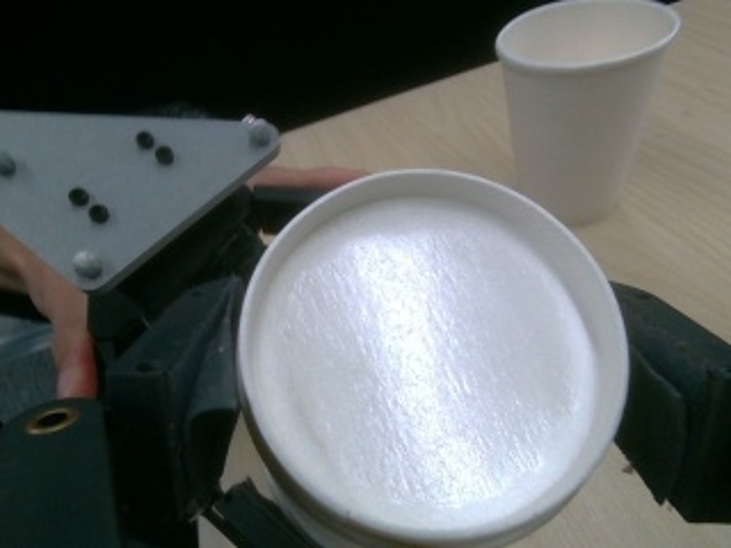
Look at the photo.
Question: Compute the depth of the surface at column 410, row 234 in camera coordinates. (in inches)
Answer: About 3.5 in.

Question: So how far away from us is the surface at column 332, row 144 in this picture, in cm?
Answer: 44.4 cm from the camera.

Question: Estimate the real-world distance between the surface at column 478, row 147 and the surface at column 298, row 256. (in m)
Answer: 0.339 m or so.

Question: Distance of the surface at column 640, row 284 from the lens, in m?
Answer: About 0.266 m from the camera.

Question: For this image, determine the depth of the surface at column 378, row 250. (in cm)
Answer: It's roughly 8.7 cm from the lens.

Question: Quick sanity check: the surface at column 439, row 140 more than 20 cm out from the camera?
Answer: yes

